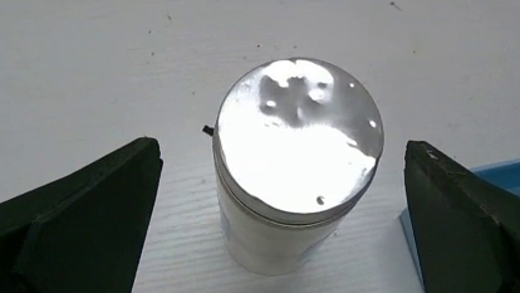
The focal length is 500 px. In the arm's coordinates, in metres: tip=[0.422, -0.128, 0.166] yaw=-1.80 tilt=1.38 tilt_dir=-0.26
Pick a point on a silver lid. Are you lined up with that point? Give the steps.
Silver lid: pixel (299, 135)
Where the gripper would land if lowered straight down: (275, 163)
Gap right in the image ~ 0.008 m
Gap up in the image ~ 0.010 m
Image right, in the arm's axes = (cos(yaw), sin(yaw)) = (cos(-1.80), sin(-1.80)) = (-0.227, -0.974)
Image up, in the arm's axes = (-sin(yaw), cos(yaw)) = (0.974, -0.227)
Move = gap right * image right + gap up * image up = 0.008 * (-0.227, -0.974) + 0.010 * (0.974, -0.227) = (0.008, -0.010) m
Goal = tip + move = (0.422, -0.128) + (0.008, -0.010) = (0.430, -0.138) m
Distance to move = sqrt(0.008**2 + (-0.010)**2) = 0.013 m
Lined up (within 0.02 m)? 0.013 < 0.02, so yes
